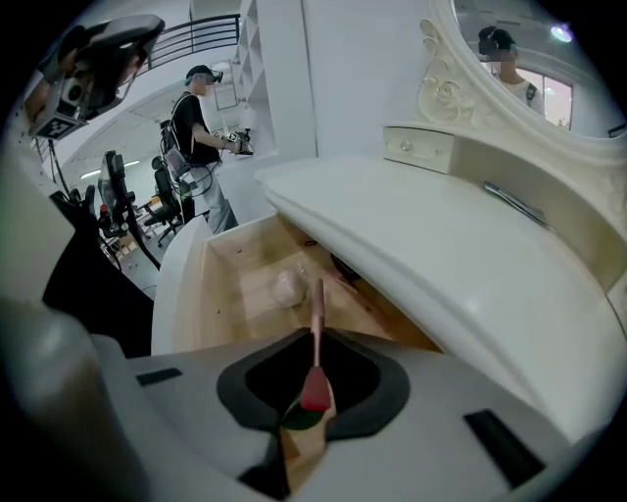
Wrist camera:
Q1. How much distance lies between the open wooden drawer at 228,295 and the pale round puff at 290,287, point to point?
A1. approx 11.9 centimetres

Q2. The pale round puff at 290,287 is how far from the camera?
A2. I'd say 19.5 centimetres.

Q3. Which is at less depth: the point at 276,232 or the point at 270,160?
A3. The point at 276,232, it seems.

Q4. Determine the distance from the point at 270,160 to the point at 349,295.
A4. 84.8 centimetres

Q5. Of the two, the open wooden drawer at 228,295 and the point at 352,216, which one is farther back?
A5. The open wooden drawer at 228,295 sits farther back.

